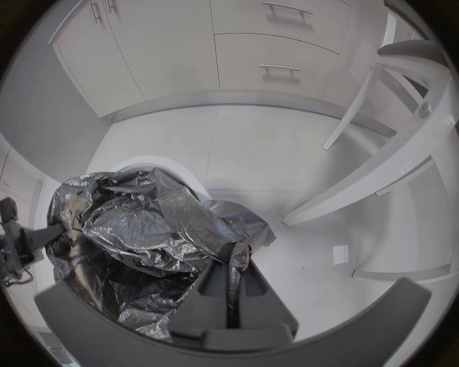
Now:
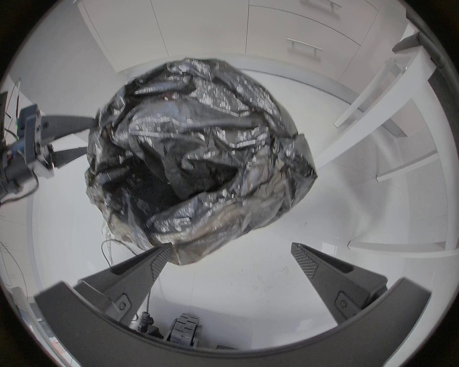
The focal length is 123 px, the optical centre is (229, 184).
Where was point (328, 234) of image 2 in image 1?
[329, 272]
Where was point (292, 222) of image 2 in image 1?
[288, 270]
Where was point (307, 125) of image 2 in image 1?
[294, 157]
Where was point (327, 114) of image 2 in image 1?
[314, 138]
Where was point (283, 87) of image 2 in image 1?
[264, 116]
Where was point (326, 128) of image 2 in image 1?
[315, 155]
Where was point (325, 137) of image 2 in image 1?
[314, 166]
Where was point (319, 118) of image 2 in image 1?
[306, 145]
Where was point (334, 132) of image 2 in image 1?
[324, 157]
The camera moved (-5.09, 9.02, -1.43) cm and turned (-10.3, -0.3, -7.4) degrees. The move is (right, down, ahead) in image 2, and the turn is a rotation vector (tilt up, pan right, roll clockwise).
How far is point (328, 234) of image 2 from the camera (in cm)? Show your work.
In image 1: (329, 272)
Lens distortion: too large to triangulate
Estimated depth ≈ 31.8 cm
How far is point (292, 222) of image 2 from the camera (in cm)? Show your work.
In image 1: (288, 270)
Lens distortion: too large to triangulate
Estimated depth ≈ 33.2 cm
